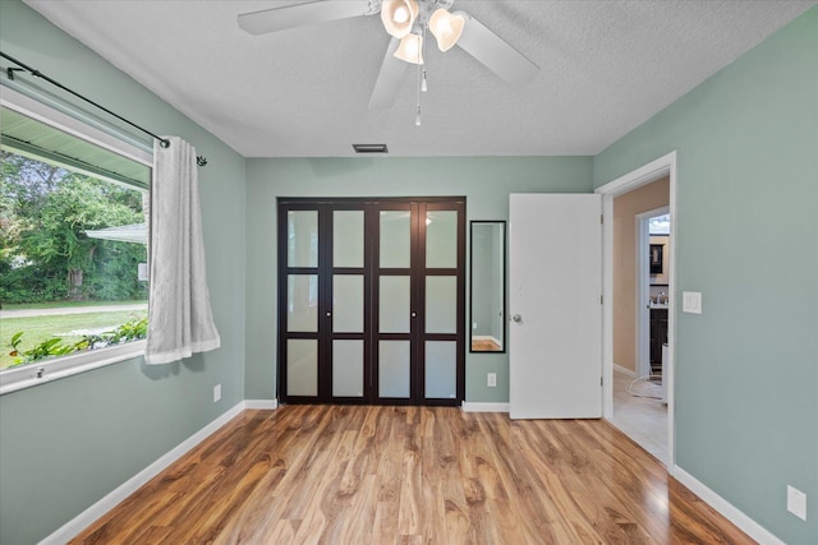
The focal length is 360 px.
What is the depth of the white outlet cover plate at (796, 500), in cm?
163.5
